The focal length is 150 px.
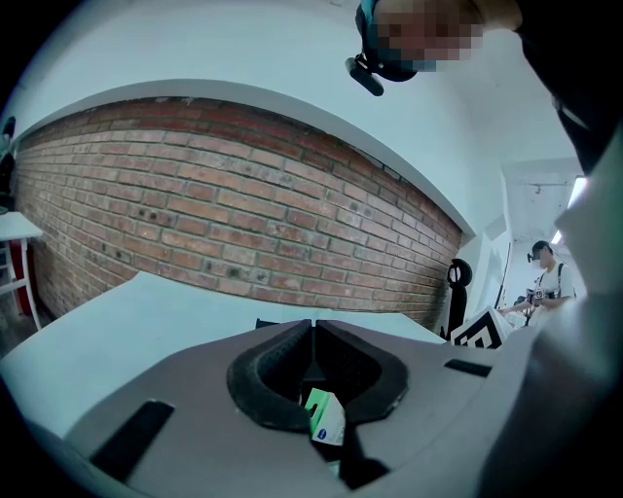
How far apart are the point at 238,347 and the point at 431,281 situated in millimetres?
1139

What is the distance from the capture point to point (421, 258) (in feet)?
2.44

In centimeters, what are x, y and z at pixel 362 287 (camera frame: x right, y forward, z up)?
(22.2, 62.5, -17.5)

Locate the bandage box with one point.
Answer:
(326, 416)

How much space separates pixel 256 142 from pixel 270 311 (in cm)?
57.3

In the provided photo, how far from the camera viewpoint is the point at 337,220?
1.801 feet

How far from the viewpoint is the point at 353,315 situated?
0.57 m

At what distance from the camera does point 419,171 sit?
49.1 cm

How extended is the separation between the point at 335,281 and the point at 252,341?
532mm

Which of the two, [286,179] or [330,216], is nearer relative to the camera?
[286,179]

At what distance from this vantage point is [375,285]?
648mm

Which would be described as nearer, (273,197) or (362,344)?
(362,344)

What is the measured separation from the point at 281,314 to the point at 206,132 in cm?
67.6

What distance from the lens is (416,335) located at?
489 millimetres

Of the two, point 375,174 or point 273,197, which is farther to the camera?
point 375,174

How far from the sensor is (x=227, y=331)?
297 mm

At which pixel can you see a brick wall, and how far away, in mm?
[195, 224], 398 mm

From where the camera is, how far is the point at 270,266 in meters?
0.49

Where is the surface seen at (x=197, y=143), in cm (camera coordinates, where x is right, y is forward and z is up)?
(-39.3, 35.8, 35.8)
